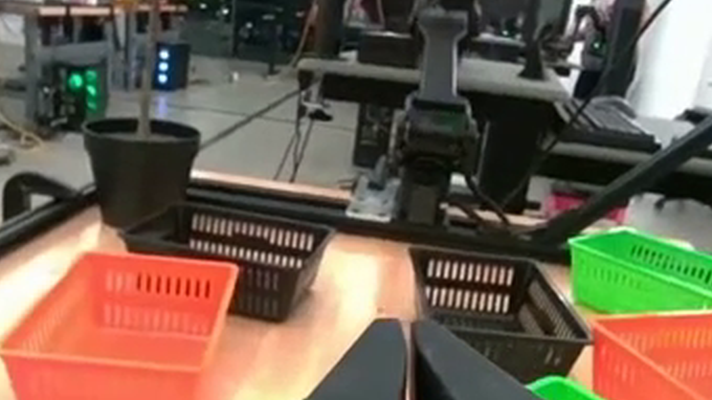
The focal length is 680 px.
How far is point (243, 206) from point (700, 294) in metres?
0.467

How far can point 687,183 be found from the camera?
39.34 inches

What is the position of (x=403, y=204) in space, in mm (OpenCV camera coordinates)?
(53, 6, 770)

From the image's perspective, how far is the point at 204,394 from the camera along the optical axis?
42.8 cm

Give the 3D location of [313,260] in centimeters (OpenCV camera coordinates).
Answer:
(-3.4, 4.9, 53.6)

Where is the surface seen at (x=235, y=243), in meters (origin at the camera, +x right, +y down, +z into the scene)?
(-0.110, 0.041, 0.615)

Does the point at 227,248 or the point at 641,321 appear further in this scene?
the point at 227,248

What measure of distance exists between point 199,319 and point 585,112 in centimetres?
87.1

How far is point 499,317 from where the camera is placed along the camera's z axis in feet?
1.932

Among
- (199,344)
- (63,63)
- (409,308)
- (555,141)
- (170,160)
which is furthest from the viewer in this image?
(63,63)

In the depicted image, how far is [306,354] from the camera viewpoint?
0.496 metres

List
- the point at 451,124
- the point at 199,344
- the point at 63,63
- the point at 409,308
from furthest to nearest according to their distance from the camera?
the point at 63,63 → the point at 451,124 → the point at 409,308 → the point at 199,344

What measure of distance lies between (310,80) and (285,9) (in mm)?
3456

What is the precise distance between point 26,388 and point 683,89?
12.872ft

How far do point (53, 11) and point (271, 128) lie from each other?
1.523m

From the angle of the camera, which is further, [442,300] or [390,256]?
[390,256]

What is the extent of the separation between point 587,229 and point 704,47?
3.313 m

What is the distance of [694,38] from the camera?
365.0 centimetres

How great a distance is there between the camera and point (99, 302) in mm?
485

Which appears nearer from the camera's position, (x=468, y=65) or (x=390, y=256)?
(x=390, y=256)

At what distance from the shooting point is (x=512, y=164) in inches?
41.73

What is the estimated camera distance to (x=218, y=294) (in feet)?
1.595

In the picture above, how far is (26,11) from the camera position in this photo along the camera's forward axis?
3.641 metres
